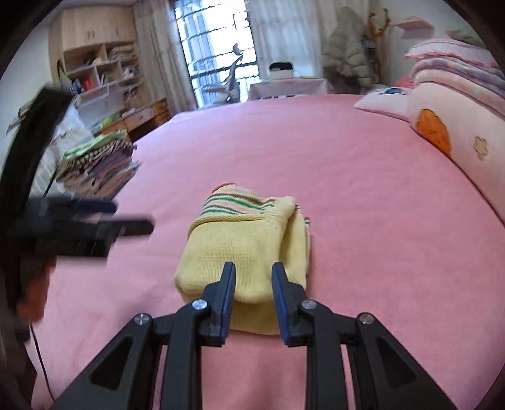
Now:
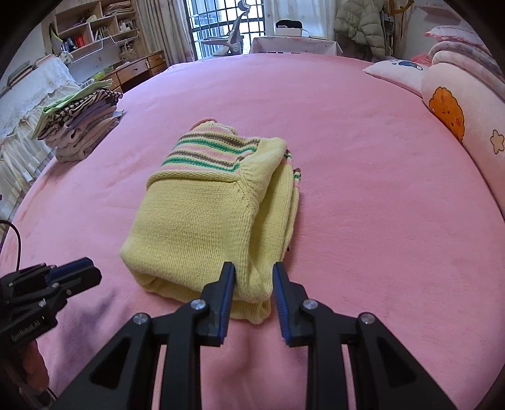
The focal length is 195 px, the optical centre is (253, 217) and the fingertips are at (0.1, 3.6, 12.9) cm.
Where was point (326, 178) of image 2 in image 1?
[330, 220]
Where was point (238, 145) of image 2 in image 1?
[259, 204]
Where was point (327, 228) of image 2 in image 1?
[334, 261]
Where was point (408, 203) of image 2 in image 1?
[401, 230]
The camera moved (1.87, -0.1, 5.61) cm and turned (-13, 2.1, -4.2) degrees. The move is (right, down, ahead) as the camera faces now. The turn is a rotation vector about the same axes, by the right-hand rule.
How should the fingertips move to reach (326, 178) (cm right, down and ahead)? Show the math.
Same point in image 1: (330, 220)
Lens distortion: small
Corrected for the turn = (330, 220) rotated by (13, -2.1, 4.2) degrees = (324, 181)
Shift in y = 181 - 178 = 3 px, too small to triangulate
Estimated depth ≈ 25.2 cm
Right of the camera ≈ 10.1 cm
Down from the camera ≈ -5.5 cm
Offset = (right, down, depth) - fingertips = (10.1, -5.5, 25.2) - (0.1, 3.6, 12.9) = (10.0, -9.1, 12.3) cm
Between the fingers? no
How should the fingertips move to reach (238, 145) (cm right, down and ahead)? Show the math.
Same point in image 1: (259, 204)
Lens distortion: small
Corrected for the turn = (259, 204) rotated by (13, -2.1, 4.2) degrees = (255, 158)
Shift in x = 255 - 238 = 17 px
Pixels from centre = 255 - 253 = 2 px
Depth = (focal length · move right - pixels from centre · move ahead) / shift = (195 · 1.87 - 2 · 5.61) / 17 = (364.65 - 11.22) / 17 = 353.43 / 17 = 20.8 cm
Right of the camera ≈ -1.6 cm
Down from the camera ≈ -8.1 cm
Offset = (right, down, depth) - fingertips = (-1.6, -8.1, 20.8) - (0.1, 3.6, 12.9) = (-1.7, -11.7, 7.9) cm
Between the fingers? no
